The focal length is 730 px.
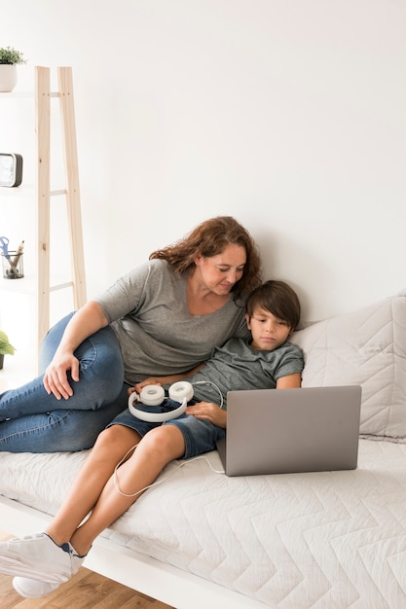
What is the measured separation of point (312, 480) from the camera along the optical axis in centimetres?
172

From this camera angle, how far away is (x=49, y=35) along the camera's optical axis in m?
2.76

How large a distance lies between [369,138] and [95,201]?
1.12 meters

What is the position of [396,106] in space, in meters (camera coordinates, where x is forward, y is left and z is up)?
(2.01, -0.53, 0.54)

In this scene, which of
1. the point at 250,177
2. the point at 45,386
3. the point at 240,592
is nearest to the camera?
the point at 240,592

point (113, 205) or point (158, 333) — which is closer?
point (158, 333)

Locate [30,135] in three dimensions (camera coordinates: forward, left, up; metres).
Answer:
(2.92, 0.69, 0.67)

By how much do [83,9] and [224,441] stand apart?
166cm

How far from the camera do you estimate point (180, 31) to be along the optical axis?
2.39 meters

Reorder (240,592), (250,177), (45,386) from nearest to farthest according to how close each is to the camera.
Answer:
(240,592) → (45,386) → (250,177)

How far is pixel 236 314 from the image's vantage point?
7.55 feet

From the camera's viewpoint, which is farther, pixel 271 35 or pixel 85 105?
pixel 85 105

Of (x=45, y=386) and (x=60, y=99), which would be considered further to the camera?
(x=60, y=99)

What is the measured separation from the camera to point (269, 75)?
7.30 feet

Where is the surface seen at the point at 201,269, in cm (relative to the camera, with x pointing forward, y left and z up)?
(225, 1, 11)

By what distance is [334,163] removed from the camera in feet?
7.06

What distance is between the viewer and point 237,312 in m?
2.30

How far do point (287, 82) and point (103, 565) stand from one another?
146 cm

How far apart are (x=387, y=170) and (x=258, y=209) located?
448mm

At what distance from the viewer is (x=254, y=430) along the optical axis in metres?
1.69

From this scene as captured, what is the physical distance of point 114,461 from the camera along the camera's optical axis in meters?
1.82

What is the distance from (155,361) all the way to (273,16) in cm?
110

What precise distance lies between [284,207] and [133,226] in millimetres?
635
